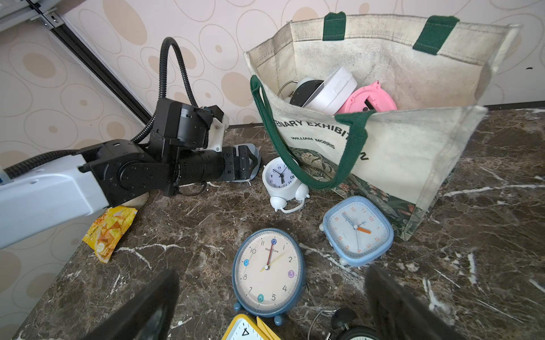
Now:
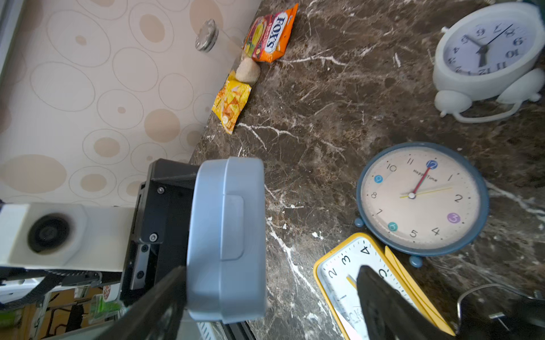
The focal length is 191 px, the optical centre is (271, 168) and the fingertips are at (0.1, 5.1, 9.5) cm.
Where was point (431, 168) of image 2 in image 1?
[273, 244]
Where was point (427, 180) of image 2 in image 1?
[273, 253]
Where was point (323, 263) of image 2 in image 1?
out of view
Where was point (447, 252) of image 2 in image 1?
[292, 300]
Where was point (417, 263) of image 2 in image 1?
[279, 320]
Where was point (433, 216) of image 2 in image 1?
[281, 277]
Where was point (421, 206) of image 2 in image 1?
[273, 273]
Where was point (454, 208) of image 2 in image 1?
[290, 267]
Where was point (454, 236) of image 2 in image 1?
[294, 287]
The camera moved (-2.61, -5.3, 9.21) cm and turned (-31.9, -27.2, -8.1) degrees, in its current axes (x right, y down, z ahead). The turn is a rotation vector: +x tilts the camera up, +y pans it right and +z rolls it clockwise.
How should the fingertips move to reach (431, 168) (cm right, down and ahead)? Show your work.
Match in image 1: (273, 244)
Lens distortion: small
With the camera's turn undone = (273, 244) rotated by (31.9, 27.2, 8.1) degrees = (367, 141)
Parallax in x = 367 - 431 = -64 px
Pixels from centre = 367 - 271 = 96 px
Depth = (focal length * move right - pixels from centre * move ahead) / parallax = (191 * (-2.61) - 96 * 9.21) / (-64) = (-498.51 - 884.16) / (-64) = -1382.67 / (-64) = 21.6 cm
Right of the camera = (x - centre x) * depth / focal length = (431 - 271) * 21.6 / 191 = 18.1 cm
Down from the camera = (y - centre y) * depth / focal length = (168 - 168) * 21.6 / 191 = 0.0 cm
From the fingertips = (right, down, depth) - fingertips = (18.1, 0.0, 21.6) - (0.1, 5.1, 9.5) = (18.0, -5.1, 12.1) cm
Between the fingers? no
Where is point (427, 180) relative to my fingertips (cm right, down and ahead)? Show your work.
Match in image 1: (273, 253)
Lens distortion: small
With the camera's turn undone = (273, 253) rotated by (31.9, 27.2, 8.1) degrees = (364, 149)
Parallax in x = 364 - 427 = -63 px
Pixels from centre = 364 - 271 = 93 px
Depth = (focal length * move right - pixels from centre * move ahead) / parallax = (191 * (-2.61) - 93 * 9.21) / (-63) = (-498.51 - 856.53) / (-63) = -1355.04 / (-63) = 21.5 cm
Right of the camera = (x - centre x) * depth / focal length = (427 - 271) * 21.5 / 191 = 17.6 cm
Down from the camera = (y - centre y) * depth / focal length = (180 - 168) * 21.5 / 191 = 1.4 cm
From the fingertips = (right, down, depth) - fingertips = (17.6, 1.4, 21.5) - (0.1, 5.1, 9.5) = (17.5, -3.7, 12.0) cm
Between the fingers? no
